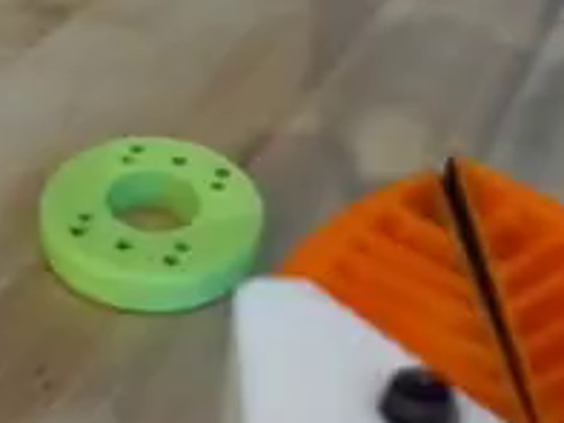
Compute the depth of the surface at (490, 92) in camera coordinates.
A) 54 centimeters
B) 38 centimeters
A
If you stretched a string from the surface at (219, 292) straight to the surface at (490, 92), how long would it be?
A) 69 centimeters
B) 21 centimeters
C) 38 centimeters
B
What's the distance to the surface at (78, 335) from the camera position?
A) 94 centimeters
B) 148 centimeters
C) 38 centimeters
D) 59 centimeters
C
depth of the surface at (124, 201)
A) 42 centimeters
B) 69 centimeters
A
